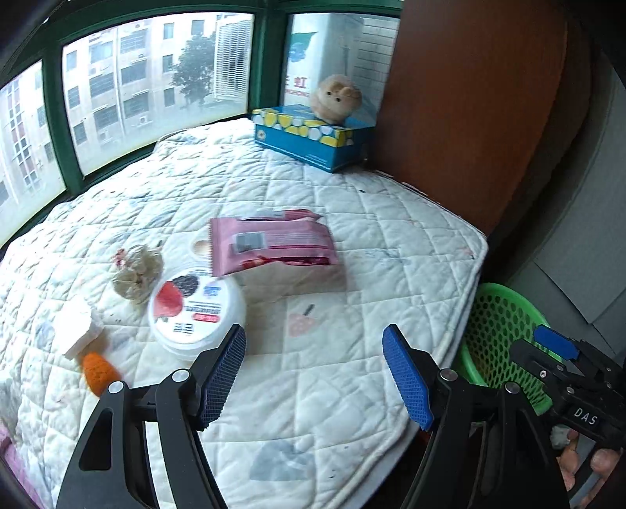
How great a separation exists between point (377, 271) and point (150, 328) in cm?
26.1

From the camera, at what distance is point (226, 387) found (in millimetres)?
85

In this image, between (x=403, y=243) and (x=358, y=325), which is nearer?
(x=358, y=325)

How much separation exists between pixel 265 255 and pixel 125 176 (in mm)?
457

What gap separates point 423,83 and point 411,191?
0.218 metres

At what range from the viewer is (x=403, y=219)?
359 mm

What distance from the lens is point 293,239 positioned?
0.745 ft

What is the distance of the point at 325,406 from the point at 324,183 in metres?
0.347

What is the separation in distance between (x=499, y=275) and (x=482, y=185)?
1.576 feet

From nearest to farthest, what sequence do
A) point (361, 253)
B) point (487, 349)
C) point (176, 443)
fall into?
point (176, 443), point (361, 253), point (487, 349)

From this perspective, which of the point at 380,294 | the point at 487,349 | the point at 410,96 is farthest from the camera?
the point at 487,349

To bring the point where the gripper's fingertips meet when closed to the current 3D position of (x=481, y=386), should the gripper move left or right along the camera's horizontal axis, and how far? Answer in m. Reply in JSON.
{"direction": "right", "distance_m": 0.064}

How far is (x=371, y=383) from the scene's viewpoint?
0.626 ft

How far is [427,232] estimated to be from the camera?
34.4 cm

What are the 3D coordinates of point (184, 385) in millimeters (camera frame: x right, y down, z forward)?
(-44, 41, 67)

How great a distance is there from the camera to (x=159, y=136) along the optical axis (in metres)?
0.493

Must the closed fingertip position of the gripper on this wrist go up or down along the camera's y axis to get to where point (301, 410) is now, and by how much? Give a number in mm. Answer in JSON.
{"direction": "down", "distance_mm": 82}

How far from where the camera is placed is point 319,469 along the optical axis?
136 mm

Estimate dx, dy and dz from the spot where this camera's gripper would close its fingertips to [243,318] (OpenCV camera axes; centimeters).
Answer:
(-5.8, 0.9, 6.3)

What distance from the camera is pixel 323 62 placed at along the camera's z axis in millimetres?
680

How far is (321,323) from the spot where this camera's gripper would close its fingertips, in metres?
0.100

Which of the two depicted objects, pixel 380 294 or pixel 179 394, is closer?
pixel 179 394

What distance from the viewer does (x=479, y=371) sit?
0.444m

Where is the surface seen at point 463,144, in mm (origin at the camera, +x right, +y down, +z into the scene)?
(261, -211, 318)

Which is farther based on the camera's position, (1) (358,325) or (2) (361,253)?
(2) (361,253)

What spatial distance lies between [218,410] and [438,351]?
0.223 m

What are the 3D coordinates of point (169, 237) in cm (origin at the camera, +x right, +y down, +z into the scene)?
(-19.4, -3.9, 28.4)
